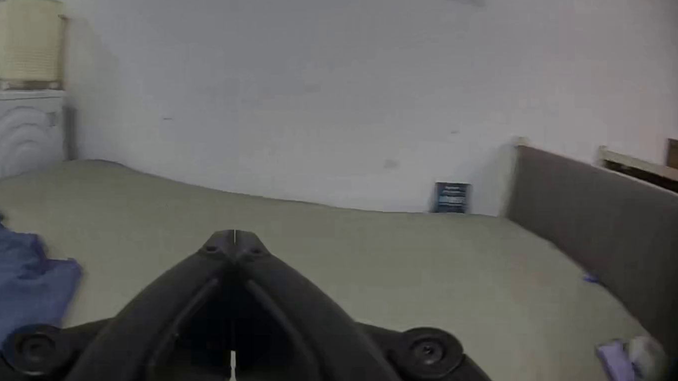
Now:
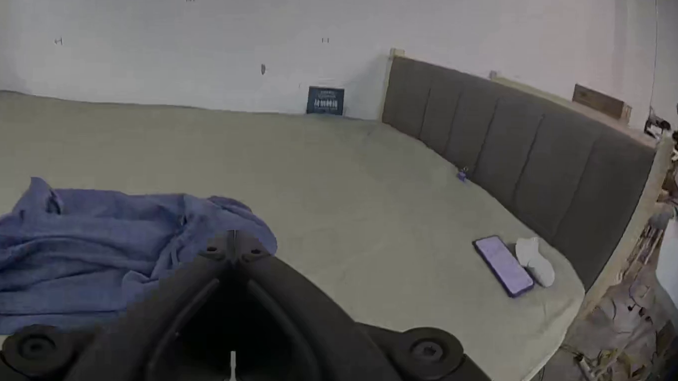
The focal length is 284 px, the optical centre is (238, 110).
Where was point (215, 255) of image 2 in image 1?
on the gripper
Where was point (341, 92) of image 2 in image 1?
[467, 187]
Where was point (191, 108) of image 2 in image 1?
[311, 204]
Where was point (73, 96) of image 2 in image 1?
[180, 178]
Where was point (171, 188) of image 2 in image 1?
hidden
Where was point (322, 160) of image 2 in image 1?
[462, 274]
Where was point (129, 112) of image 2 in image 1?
[246, 206]
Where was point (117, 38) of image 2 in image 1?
[234, 124]
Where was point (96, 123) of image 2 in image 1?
[213, 219]
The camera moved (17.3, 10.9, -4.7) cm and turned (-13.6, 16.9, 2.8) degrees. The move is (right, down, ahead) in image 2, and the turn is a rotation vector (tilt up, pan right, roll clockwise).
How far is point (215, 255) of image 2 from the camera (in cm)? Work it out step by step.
Match in image 1: it moves with the camera, so can't triangulate
Estimated depth ≈ 8.7 cm
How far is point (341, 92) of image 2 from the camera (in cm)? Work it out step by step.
Match in image 1: (467, 187)
Lens distortion: too large to triangulate
Estimated depth ≈ 128.1 cm
